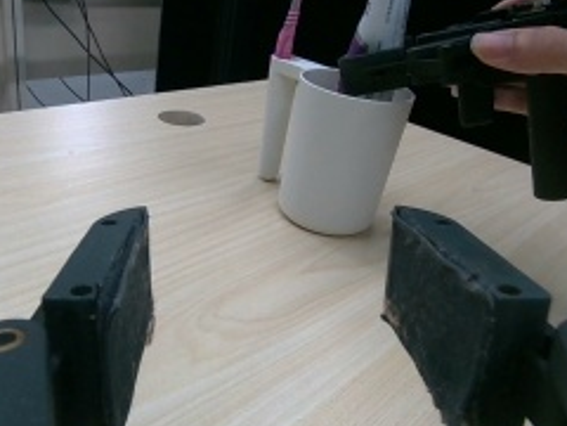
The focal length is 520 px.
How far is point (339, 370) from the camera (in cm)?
23.9
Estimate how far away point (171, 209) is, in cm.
35.3
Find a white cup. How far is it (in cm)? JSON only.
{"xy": [346, 128], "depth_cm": 30.8}
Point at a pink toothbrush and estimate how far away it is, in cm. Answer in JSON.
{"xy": [287, 36], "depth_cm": 36.5}
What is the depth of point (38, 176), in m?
0.372
